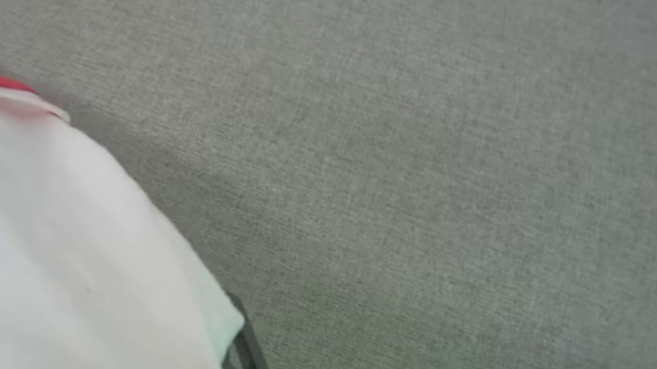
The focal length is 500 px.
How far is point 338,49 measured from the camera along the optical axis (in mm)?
223

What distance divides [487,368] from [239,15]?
16.9cm

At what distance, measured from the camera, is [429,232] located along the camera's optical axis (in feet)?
0.666

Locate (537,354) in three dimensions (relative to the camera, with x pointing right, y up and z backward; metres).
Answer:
(0.072, -0.061, -0.197)

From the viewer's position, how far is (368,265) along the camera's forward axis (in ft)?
0.626

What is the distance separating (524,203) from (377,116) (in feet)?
0.213

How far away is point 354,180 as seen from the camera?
0.203 meters

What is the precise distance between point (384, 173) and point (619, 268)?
0.094 meters

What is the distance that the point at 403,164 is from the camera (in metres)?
0.211

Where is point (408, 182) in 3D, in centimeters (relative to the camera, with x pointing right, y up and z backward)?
(2.9, 0.0, -20.9)

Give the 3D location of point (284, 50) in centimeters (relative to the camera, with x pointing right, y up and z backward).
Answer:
(-1.9, 5.7, -21.8)

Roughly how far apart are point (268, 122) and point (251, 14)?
52 millimetres

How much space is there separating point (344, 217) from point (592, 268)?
0.094m

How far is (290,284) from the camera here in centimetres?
17.9

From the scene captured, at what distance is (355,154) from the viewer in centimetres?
20.7

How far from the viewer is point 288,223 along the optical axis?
0.189m

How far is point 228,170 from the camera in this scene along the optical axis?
191 mm
